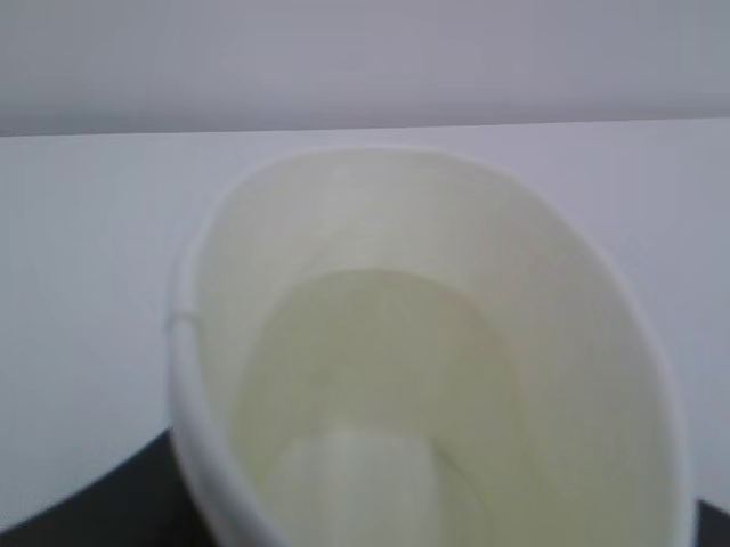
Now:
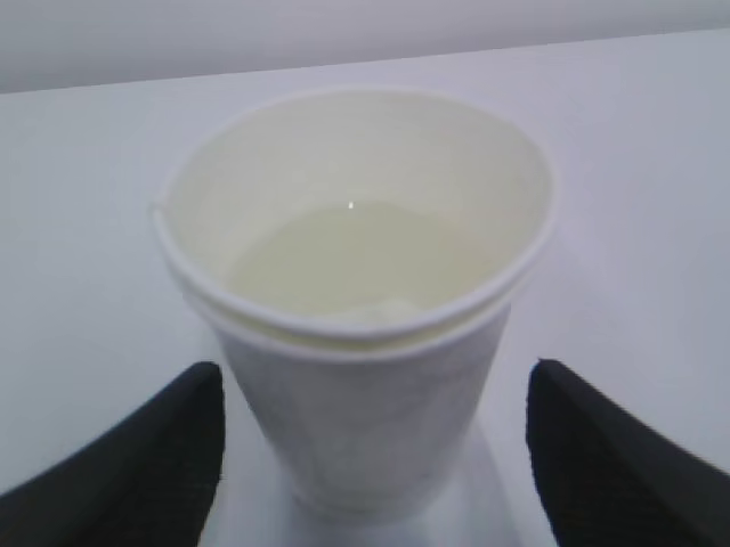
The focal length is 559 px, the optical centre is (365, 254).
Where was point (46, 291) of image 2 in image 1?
out of view
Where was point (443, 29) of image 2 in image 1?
[385, 104]
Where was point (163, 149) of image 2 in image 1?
[112, 203]
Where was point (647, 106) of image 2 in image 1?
[544, 192]
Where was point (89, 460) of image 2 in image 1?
on the gripper
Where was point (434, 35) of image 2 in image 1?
[376, 109]
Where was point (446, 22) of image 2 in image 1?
[388, 99]
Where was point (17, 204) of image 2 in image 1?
out of view
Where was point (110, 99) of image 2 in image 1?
[73, 151]
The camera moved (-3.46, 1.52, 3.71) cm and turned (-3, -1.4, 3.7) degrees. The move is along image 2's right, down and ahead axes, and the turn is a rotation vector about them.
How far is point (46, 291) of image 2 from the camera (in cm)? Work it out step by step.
Match in image 1: out of view, so can't triangulate
Depth ≈ 19.8 cm
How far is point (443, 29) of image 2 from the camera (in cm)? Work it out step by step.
Match in image 1: (385, 104)
Lens distortion: small
Without the rotation = (385, 104) rotated by (3, 1.4, -3.7) degrees = (388, 71)
Shift in x = 388 − 443 = -55 px
Pixels from centre = 388 − 365 = 23 px
Depth = (focal length × move right − pixels from centre × move ahead) ÷ shift = (559 × (-3.46) − 23 × 3.71) ÷ (-55) = (-1934.14 − 85.33) ÷ (-55) = -2019.47 ÷ (-55) = 36.7 cm
